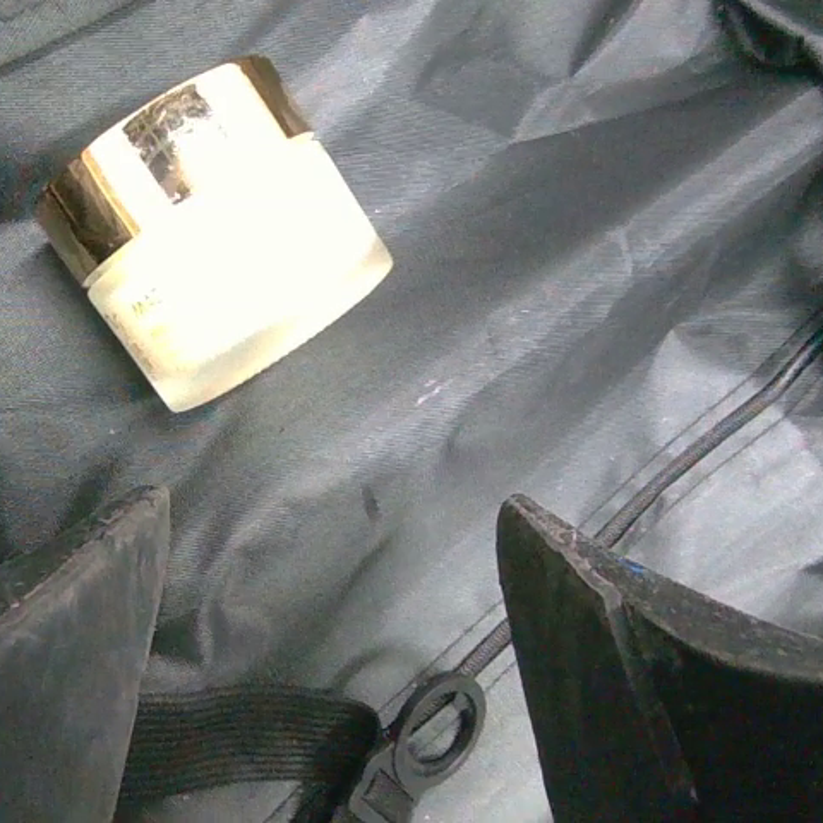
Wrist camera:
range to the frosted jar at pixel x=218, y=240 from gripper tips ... 57 millimetres.
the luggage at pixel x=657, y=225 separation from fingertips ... 122 millimetres.
